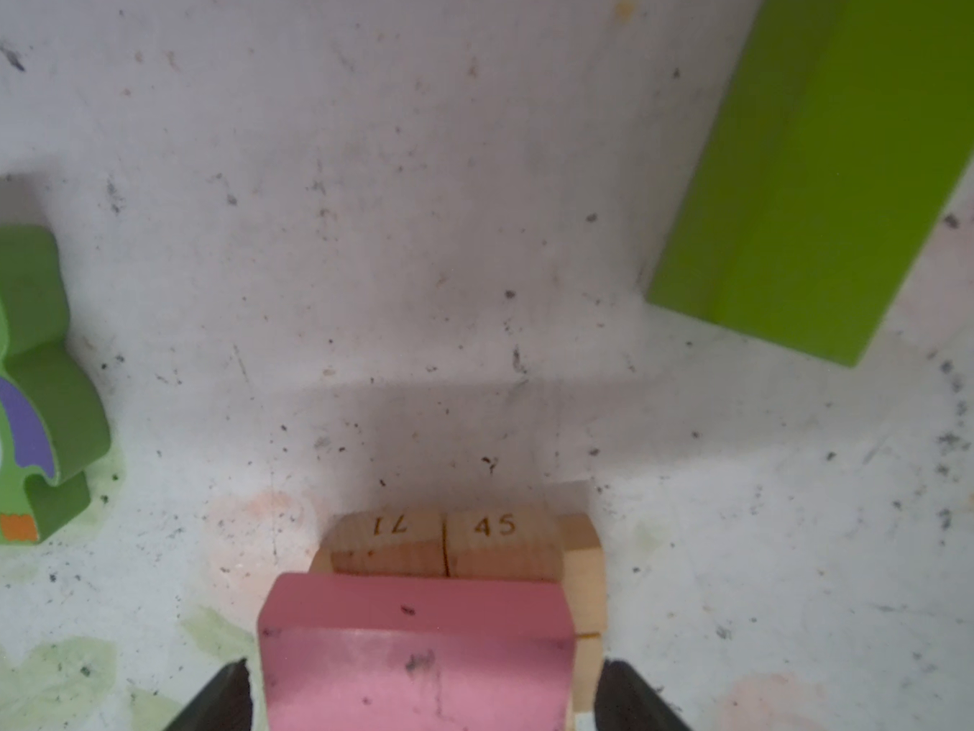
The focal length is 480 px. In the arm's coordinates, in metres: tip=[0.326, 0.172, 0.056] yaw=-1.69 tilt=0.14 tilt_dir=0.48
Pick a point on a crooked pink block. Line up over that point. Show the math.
Crooked pink block: at (392, 660)
Going straight down, the gripper lands at: (418, 691)
Error right in the image ≈ -0.005 m
Error up in the image ≈ 0.007 m
Image right, in the arm's axes = (cos(yaw), sin(yaw)) = (cos(-1.69), sin(-1.69)) = (-0.119, -0.993)
Image up, in the arm's axes = (-sin(yaw), cos(yaw)) = (0.993, -0.119)
Move = error right · image right + error up · image up = -0.005 · (-0.119, -0.993) + 0.007 · (0.993, -0.119) = (0.008, 0.004) m
Target = tip + move = (0.326, 0.172) + (0.008, 0.004) = (0.334, 0.176) m
Length of the move = √(0.008² + 0.004²) = 0.009 m
Lined up already (within 0.02 m)? 0.009 < 0.02, so yes
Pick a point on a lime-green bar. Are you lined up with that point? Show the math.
Lime-green bar: at (885, 48)
Going straight down, the gripper lands at: (418, 691)
Error right in the image ≈ 0.067 m
Error up in the image ≈ 0.103 m
Image right, in the arm's axes = (cos(yaw), sin(yaw)) = (cos(-1.69), sin(-1.69)) = (-0.119, -0.993)
Image up, in the arm's axes = (-sin(yaw), cos(yaw)) = (0.993, -0.119)
Move = error right · image right + error up · image up = 0.067 · (-0.119, -0.993) + 0.103 · (0.993, -0.119) = (0.094, -0.079) m
Target = tip + move = (0.326, 0.172) + (0.094, -0.079) = (0.420, 0.093) m
Length of the move = √(0.094² + (-0.079)²) = 0.123 m
Lined up (within 0.02 m)? 0.123 ≥ 0.02, so no
